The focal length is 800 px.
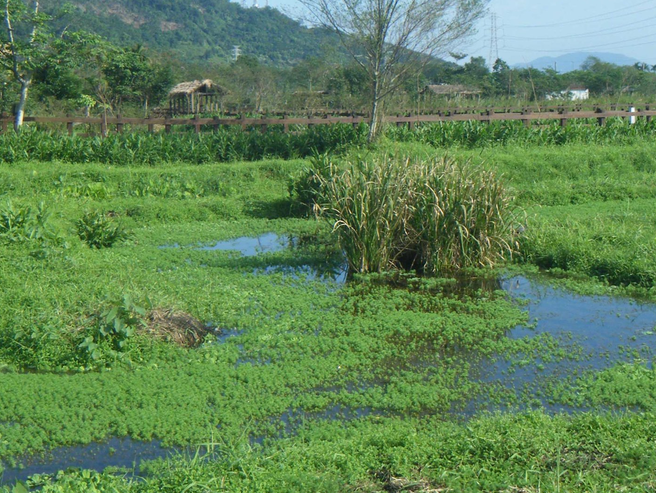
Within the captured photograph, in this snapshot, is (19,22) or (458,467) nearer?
(458,467)

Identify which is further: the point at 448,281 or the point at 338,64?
the point at 338,64

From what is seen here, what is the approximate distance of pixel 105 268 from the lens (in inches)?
331

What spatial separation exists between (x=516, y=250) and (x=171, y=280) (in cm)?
402

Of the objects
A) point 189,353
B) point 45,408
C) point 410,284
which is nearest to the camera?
point 45,408

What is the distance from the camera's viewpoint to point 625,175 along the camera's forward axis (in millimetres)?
16926

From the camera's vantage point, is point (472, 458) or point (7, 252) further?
point (7, 252)

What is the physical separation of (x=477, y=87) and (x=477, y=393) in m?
41.7

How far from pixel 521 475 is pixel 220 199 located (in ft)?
35.1

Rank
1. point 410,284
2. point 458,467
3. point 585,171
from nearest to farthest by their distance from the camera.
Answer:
point 458,467 < point 410,284 < point 585,171

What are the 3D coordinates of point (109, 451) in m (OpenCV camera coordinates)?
(-1.20, 1.12, 4.41)

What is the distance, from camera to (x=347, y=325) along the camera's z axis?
22.2 feet

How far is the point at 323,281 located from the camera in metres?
8.55

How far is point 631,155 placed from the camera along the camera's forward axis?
18.4 m

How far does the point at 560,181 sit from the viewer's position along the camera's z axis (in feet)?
51.2

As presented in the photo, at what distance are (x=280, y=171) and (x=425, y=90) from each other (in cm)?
2423

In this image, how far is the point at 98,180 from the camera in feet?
47.6

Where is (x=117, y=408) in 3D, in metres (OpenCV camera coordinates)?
(-1.29, 0.99, 4.89)

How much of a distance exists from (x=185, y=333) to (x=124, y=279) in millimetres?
1700

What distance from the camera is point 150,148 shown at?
1801 cm

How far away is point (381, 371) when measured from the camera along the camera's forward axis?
5763mm

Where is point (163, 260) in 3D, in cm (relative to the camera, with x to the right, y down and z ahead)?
(-193, 16, 926)

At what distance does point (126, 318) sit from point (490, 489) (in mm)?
3428
